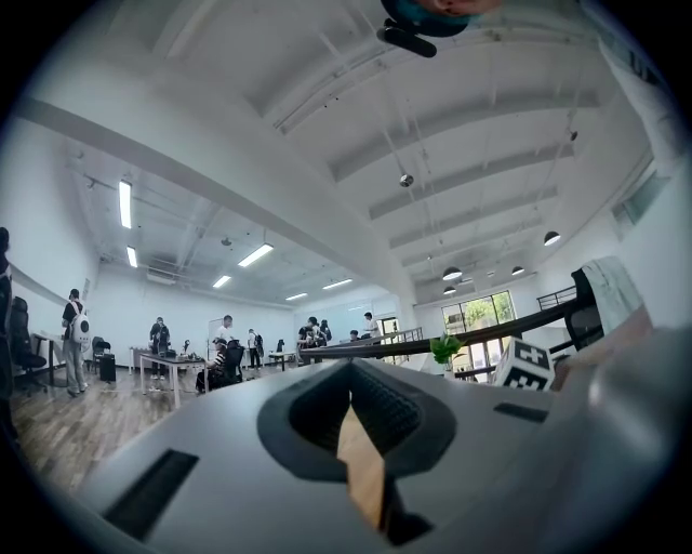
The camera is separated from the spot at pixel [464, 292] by 18 feet.
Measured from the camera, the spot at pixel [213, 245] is 12 feet away.
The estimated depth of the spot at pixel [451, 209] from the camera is 12 feet.
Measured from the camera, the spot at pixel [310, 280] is 20 feet away.
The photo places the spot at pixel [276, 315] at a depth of 21 feet.
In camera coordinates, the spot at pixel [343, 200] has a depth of 9 feet.
